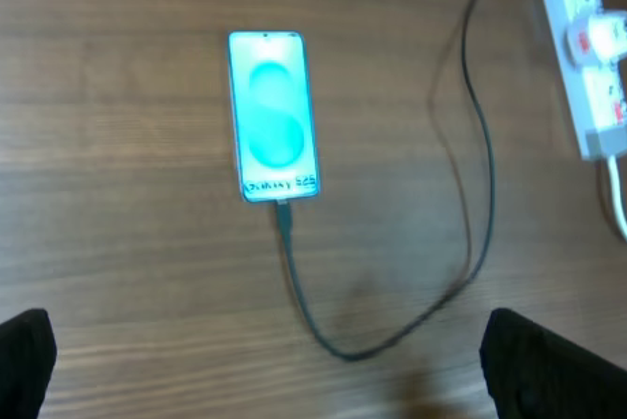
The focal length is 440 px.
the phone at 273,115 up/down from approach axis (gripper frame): 1.9 inches down
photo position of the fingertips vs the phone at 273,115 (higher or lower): lower
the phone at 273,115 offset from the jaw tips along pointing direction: 11.7 inches
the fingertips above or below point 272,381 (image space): above
